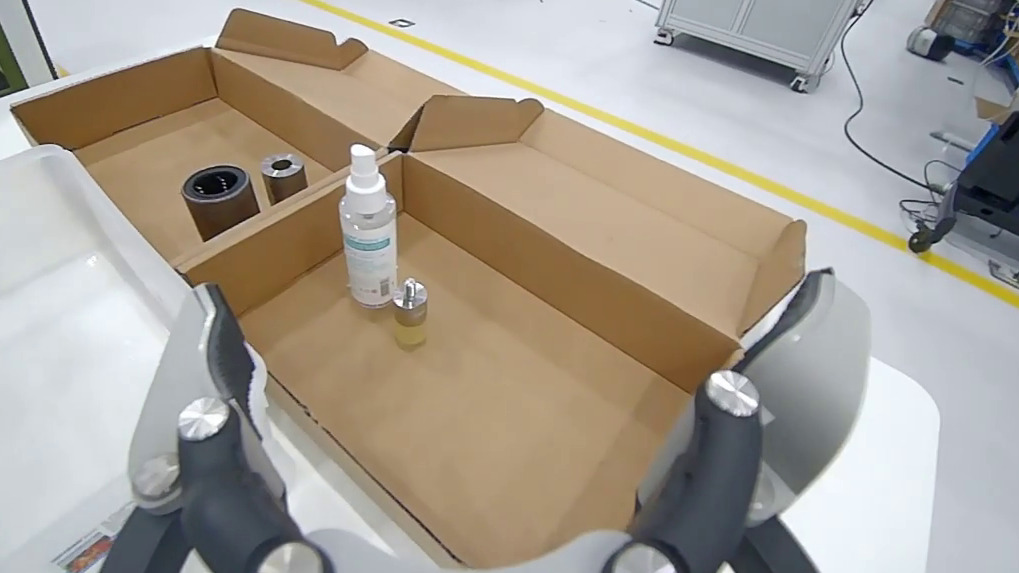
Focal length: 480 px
1. In the picture, is moving to the open brown cardboard box at (667, 306) from the centre a move towards or away from the right edge?
towards
2. Which image half, left or right, should the arm drop a lid in so it shares a side with the smaller grey metal cylinder at (283, 177)?
left
